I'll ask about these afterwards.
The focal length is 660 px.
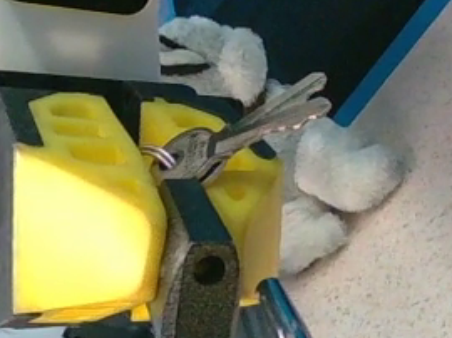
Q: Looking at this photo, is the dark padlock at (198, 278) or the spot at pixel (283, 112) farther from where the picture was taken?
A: Depth comparison of the dark padlock at (198, 278) and the spot at pixel (283, 112): the farther is the spot at pixel (283, 112).
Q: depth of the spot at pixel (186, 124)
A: Seen from the camera, the spot at pixel (186, 124) lies at a depth of 0.162 m.
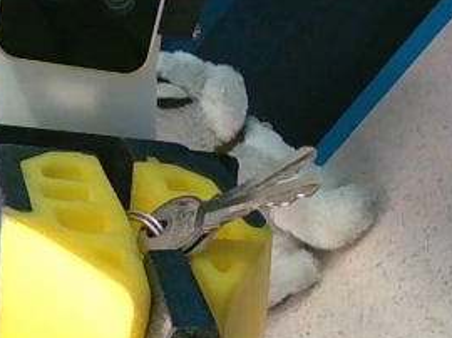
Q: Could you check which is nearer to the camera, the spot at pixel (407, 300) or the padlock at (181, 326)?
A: Between the spot at pixel (407, 300) and the padlock at (181, 326), the lens is nearest to the padlock at (181, 326).
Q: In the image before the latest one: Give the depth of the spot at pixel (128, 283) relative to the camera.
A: Measured from the camera, the spot at pixel (128, 283) is 0.115 m away.
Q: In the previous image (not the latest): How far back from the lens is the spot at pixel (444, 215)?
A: The z-distance from the camera to the spot at pixel (444, 215) is 0.455 m.
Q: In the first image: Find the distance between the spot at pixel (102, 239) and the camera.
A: The camera depth at the spot at pixel (102, 239) is 0.116 m.
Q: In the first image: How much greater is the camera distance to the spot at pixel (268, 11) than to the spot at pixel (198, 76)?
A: Seen from the camera, the spot at pixel (268, 11) lies further off than the spot at pixel (198, 76) by about 0.199 m.
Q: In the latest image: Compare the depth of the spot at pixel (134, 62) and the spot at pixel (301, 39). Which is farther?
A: Seen from the camera, of the spot at pixel (134, 62) and the spot at pixel (301, 39) the further one is the spot at pixel (301, 39).
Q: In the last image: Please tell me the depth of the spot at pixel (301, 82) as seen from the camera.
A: Seen from the camera, the spot at pixel (301, 82) lies at a depth of 0.741 m.
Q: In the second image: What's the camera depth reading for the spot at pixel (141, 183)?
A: The range from the camera to the spot at pixel (141, 183) is 0.162 m.
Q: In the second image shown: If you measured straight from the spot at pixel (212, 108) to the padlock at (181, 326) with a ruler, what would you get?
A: Measured in 3D, the distance from the spot at pixel (212, 108) to the padlock at (181, 326) is 0.427 m.
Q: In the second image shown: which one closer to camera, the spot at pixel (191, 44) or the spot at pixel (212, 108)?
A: Checking the spot at pixel (191, 44) against the spot at pixel (212, 108), the one with less depth is the spot at pixel (212, 108).
